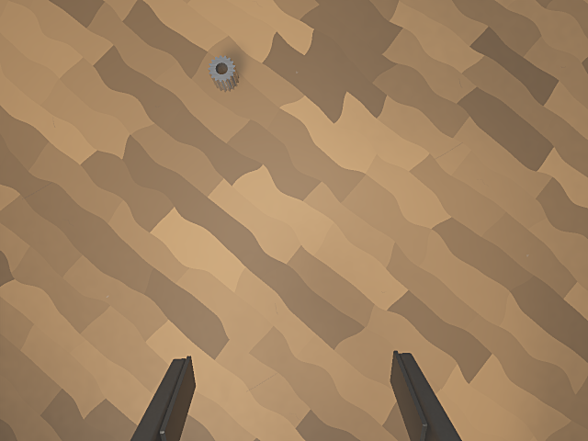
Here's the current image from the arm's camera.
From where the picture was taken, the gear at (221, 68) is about 347mm away.
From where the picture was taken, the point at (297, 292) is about 346mm away.
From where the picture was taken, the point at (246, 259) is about 348mm away.
